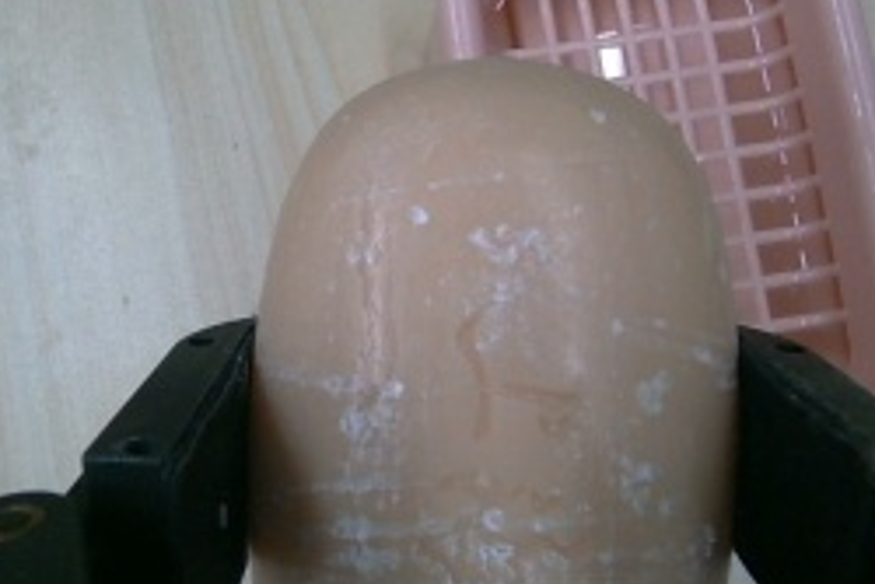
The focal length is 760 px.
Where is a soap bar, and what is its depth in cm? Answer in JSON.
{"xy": [495, 410], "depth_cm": 6.9}
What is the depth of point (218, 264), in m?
0.183
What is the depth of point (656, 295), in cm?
7.4
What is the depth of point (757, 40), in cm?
16.7
